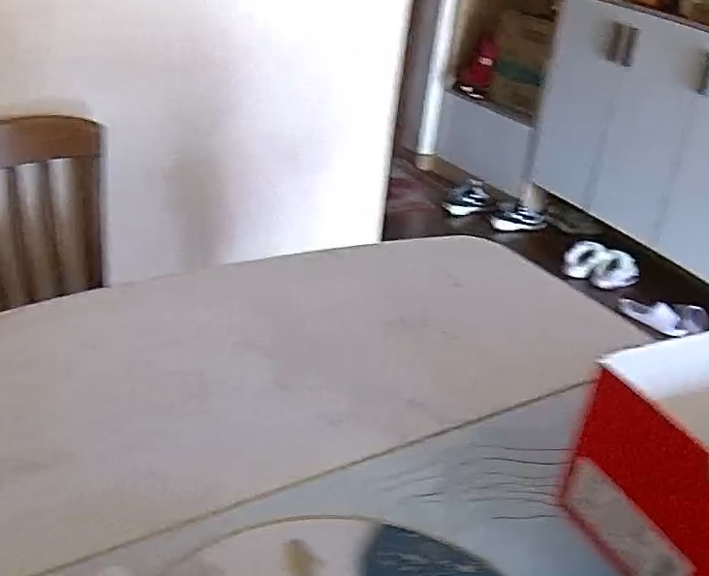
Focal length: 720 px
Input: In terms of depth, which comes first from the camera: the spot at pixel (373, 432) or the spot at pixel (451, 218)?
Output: The spot at pixel (373, 432) is the nearer one.
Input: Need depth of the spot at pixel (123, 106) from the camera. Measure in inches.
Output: 46.5 in, roughly.
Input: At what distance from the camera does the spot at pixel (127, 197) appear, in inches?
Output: Estimated at 49.5 in.
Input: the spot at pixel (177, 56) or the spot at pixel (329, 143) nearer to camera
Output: Should be the spot at pixel (177, 56).
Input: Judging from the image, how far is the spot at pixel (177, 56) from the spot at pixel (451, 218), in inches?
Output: Estimated: 71.4 in.
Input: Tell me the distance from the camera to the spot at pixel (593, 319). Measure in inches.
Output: Looks like 25.4 in.
